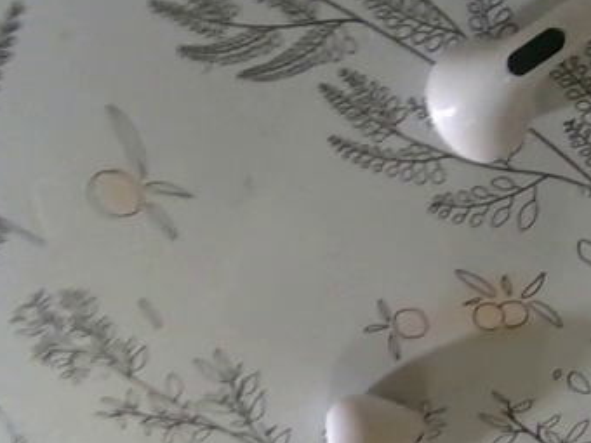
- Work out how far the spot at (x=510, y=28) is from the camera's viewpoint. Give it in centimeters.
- The spot at (x=510, y=28) sits about 9.5 cm away.
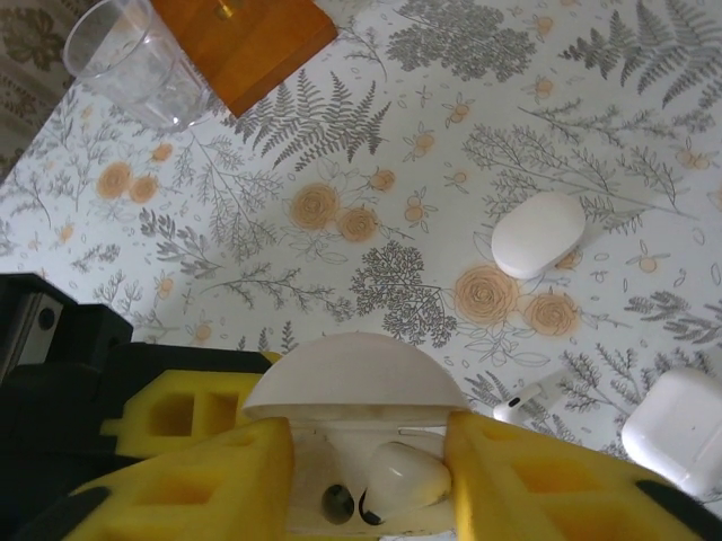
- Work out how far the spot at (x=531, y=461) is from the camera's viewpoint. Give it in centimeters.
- The spot at (x=531, y=461) sits about 7.1 cm away.
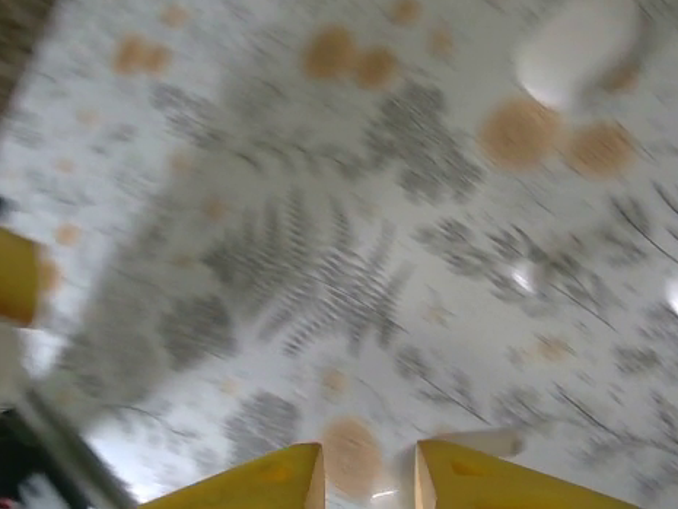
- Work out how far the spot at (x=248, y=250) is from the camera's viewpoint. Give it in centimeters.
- The spot at (x=248, y=250) sits about 37.6 cm away.
